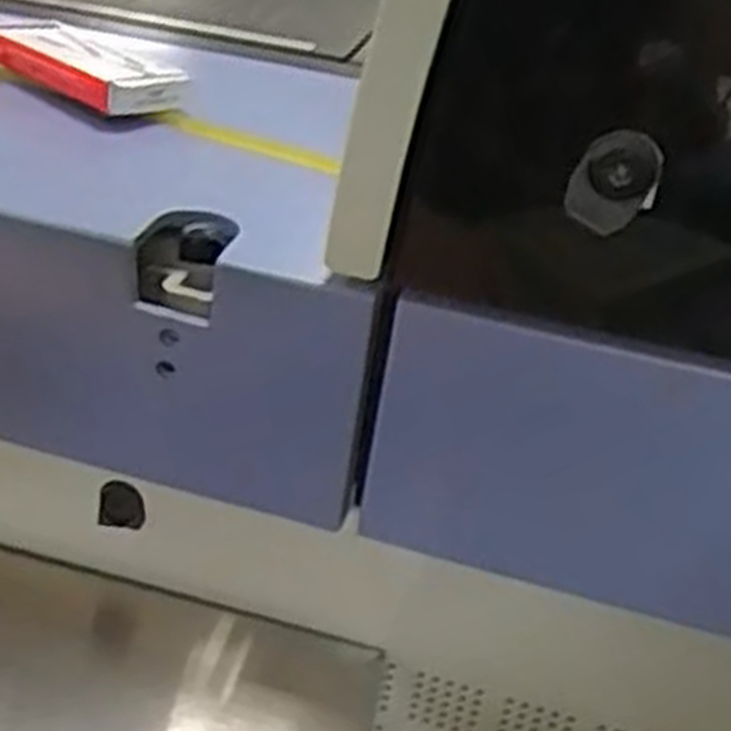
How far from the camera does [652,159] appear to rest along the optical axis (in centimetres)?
51.4

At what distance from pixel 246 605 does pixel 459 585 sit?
0.484 ft

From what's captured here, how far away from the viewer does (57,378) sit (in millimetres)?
665

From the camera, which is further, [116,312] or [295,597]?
[295,597]

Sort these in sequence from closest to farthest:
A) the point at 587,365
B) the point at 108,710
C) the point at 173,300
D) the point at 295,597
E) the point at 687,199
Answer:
1. the point at 587,365
2. the point at 173,300
3. the point at 108,710
4. the point at 295,597
5. the point at 687,199

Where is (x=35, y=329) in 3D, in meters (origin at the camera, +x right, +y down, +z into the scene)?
(-0.196, -0.022, 0.672)

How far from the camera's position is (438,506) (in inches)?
24.71

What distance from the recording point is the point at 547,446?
0.582 meters

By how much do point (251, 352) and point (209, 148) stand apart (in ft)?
0.585

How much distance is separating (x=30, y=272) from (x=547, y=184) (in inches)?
11.31

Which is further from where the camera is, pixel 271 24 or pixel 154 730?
pixel 271 24

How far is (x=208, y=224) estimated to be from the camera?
2.083 ft

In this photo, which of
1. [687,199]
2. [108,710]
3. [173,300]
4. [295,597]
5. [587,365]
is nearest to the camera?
[587,365]

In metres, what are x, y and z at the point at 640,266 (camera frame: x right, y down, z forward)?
(0.225, -0.082, 0.988)

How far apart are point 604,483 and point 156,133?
1.172 ft

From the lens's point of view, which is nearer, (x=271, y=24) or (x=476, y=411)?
(x=476, y=411)

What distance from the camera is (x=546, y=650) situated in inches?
29.06

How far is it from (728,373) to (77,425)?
0.354m

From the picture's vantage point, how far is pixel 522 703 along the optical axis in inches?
29.95

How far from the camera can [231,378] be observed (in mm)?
623

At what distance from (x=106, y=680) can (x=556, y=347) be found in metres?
0.359

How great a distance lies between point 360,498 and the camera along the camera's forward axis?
65.2 centimetres

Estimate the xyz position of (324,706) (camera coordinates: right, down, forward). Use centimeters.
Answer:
(-2.5, 21.0, 70.6)
